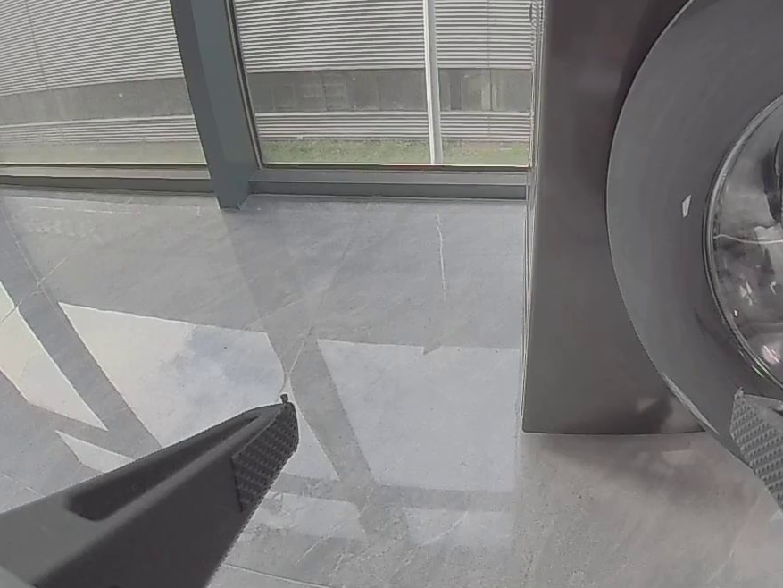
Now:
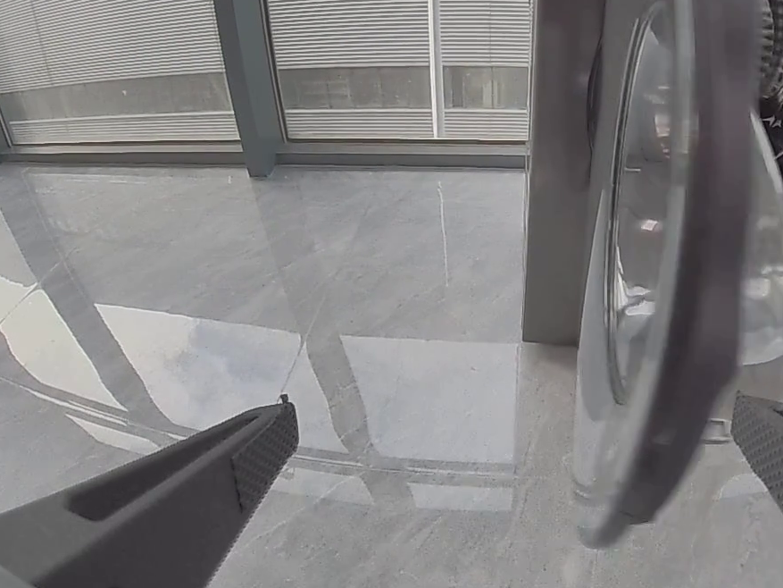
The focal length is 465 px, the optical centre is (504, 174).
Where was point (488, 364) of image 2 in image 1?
[483, 456]
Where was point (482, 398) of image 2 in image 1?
[476, 500]
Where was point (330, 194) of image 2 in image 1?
[309, 230]
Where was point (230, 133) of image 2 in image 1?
[200, 158]
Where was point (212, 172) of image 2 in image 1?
[181, 201]
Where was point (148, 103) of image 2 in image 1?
[116, 124]
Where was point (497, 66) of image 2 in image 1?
[495, 85]
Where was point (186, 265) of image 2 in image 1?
[146, 317]
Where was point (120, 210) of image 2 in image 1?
[84, 245]
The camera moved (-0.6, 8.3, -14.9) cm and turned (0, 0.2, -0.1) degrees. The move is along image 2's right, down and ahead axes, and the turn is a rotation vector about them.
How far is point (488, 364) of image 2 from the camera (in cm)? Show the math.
Same point in image 1: (483, 456)
Lens distortion: too large to triangulate
Depth ≈ 75.5 cm
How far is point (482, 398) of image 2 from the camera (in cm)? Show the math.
Same point in image 1: (476, 500)
Lens distortion: too large to triangulate
Depth ≈ 69.3 cm
